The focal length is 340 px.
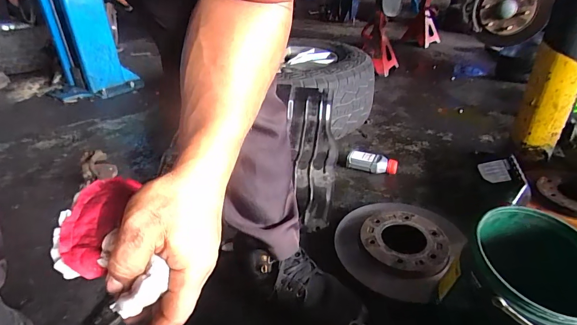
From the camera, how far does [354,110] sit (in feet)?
3.99

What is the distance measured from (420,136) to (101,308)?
1.16 metres

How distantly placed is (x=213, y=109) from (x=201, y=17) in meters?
0.10

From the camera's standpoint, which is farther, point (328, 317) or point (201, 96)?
point (328, 317)

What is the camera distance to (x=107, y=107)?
176.3cm

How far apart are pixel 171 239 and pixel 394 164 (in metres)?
0.89

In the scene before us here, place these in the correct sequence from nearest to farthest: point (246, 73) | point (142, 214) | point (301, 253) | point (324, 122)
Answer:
point (142, 214) → point (246, 73) → point (301, 253) → point (324, 122)

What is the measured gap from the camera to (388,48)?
6.815 feet

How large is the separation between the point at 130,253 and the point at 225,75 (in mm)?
172

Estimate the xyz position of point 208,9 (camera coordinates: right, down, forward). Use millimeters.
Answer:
(-79, -151, 331)

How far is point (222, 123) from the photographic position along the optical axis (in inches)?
11.70

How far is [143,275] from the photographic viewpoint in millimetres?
247

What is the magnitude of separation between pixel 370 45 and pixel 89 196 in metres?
2.04

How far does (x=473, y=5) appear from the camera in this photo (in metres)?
1.45

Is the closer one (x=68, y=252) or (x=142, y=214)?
(x=142, y=214)

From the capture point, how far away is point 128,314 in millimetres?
227

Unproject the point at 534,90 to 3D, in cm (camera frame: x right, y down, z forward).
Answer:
(72.2, -21.3, 98.8)

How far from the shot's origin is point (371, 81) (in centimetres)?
128.0

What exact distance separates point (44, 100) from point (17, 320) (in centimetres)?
159.6

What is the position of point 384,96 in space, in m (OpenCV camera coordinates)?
(0.541, -0.371, 1.899)

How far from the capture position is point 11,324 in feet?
1.81

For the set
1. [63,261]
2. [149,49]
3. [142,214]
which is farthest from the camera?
[149,49]

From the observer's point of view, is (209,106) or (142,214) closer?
(142,214)
